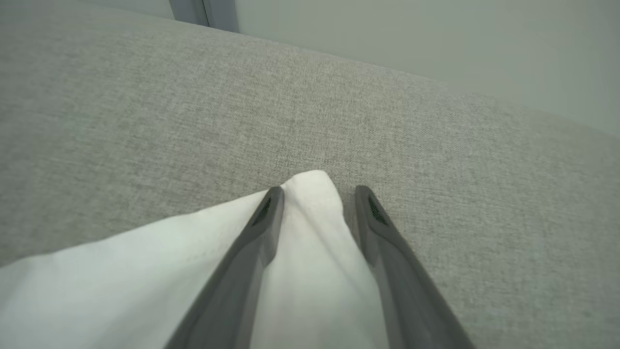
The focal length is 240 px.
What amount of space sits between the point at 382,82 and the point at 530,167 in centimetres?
9.9

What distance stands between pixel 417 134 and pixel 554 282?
0.318 feet

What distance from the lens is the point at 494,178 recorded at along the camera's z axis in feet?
0.416

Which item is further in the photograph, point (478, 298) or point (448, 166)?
point (448, 166)

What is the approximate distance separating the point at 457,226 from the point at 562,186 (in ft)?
0.278

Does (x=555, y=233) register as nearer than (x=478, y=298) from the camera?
No

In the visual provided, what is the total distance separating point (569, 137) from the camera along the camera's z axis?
0.505 feet

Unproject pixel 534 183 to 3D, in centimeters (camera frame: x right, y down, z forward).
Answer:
(12.8, 0.5, 13.0)

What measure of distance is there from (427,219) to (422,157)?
0.034 metres

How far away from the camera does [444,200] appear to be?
11.7 centimetres

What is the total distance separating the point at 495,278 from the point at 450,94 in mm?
107

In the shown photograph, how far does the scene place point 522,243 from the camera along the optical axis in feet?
0.368

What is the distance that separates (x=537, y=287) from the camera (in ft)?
0.345

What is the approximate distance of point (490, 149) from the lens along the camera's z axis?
0.135 meters

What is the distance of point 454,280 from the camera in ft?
0.327

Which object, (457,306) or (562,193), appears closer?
(457,306)

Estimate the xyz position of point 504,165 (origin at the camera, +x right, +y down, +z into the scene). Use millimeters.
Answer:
(111, -5, 132)

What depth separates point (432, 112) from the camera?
14.0 centimetres

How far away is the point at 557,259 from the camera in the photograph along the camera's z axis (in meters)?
0.113

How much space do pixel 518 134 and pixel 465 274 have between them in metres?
0.102

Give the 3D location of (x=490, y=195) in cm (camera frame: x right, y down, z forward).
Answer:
(9.5, 1.1, 12.2)
